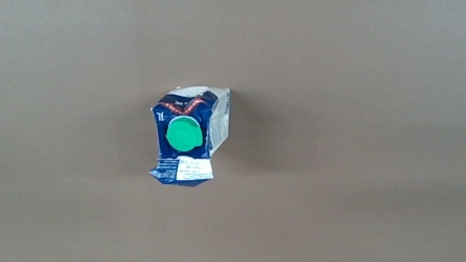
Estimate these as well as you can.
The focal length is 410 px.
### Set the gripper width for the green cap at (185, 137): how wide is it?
3.5 cm.

